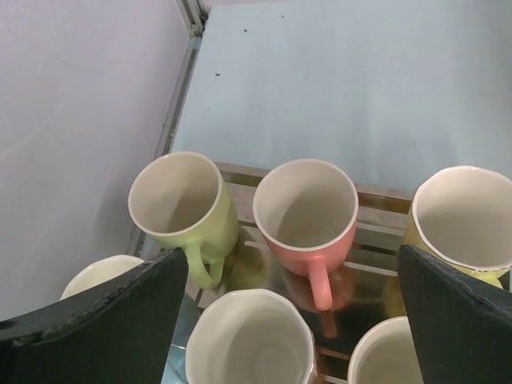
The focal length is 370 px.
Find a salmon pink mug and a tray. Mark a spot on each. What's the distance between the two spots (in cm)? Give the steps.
Salmon pink mug: at (305, 198), depth ≈ 33.9 cm
Tray: at (366, 289), depth ≈ 35.5 cm
Gap across the image ≈ 10.4 cm
Depth gap = 35.5 - 33.9 = 1.6 cm
Straight-line distance = sqrt(gap across the image^2 + depth gap^2) = sqrt(10.4^2 + 1.6^2) = 10.5 cm
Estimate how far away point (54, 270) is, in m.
0.35
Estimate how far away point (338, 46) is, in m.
0.52
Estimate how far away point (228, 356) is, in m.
0.30
